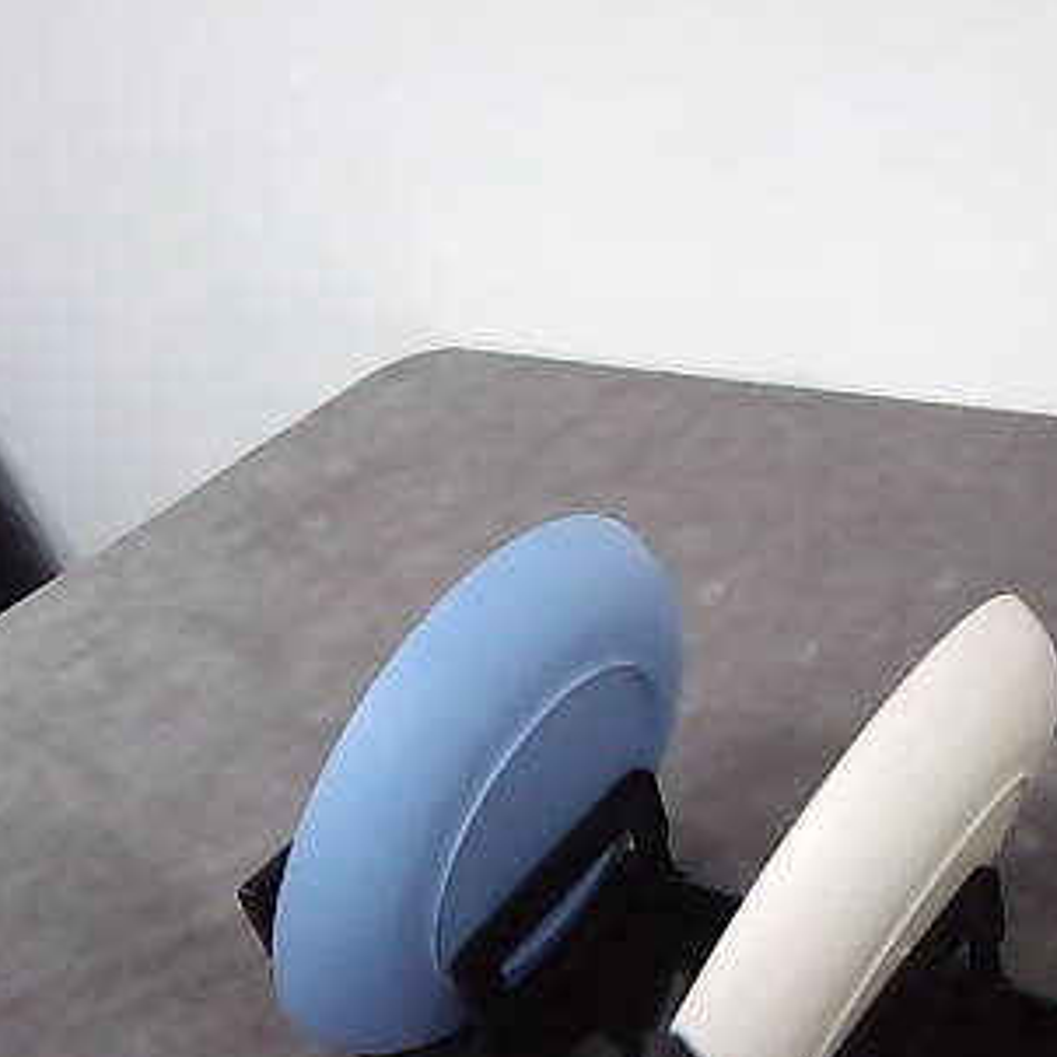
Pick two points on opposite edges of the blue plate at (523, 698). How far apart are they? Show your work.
Real size ≈ 18.7 cm
Edge pixels: (293, 1019), (646, 549)
Size in pixels = √((646 - 293)² + (1019 - 549)²) = 588 px
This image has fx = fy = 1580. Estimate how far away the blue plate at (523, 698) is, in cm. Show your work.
Distance = focal length × real size / size in pixels = 1580 × 18.7 / 588 = 50.2 cm
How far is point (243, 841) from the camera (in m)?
0.726
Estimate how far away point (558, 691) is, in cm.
48.4
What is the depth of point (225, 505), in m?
1.023
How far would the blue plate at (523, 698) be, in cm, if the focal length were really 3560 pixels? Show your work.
Distance = focal length × real size / size in pixels = 3560 × 18.7 / 588 = 113.2 cm
